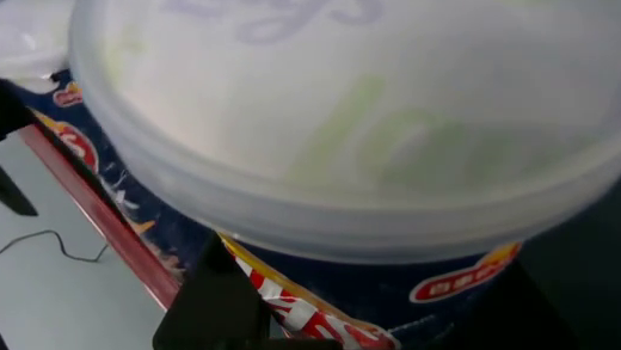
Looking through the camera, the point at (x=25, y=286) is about 132.8 centimetres away.
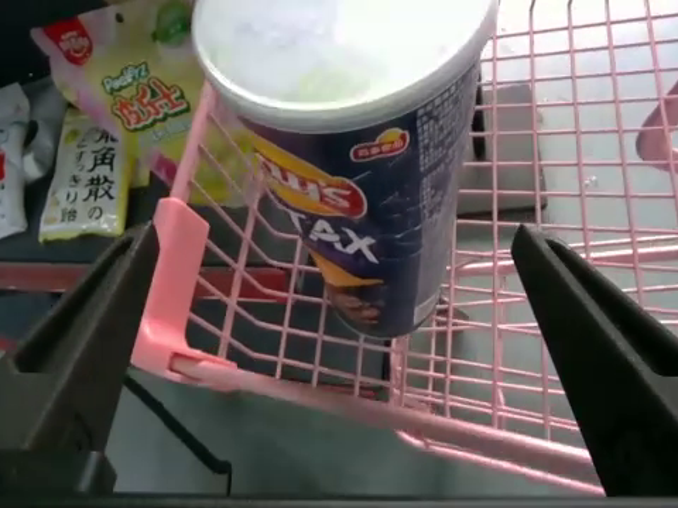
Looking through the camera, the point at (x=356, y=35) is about 9.5 centimetres away.
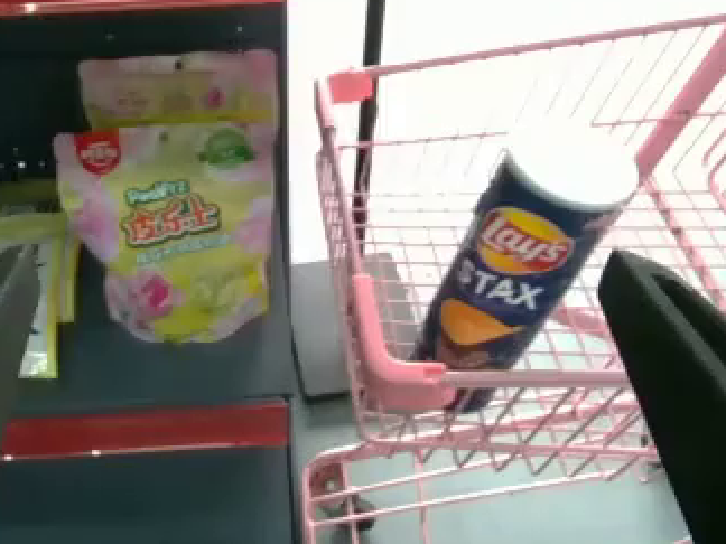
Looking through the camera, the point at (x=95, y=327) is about 64.9 centimetres away.
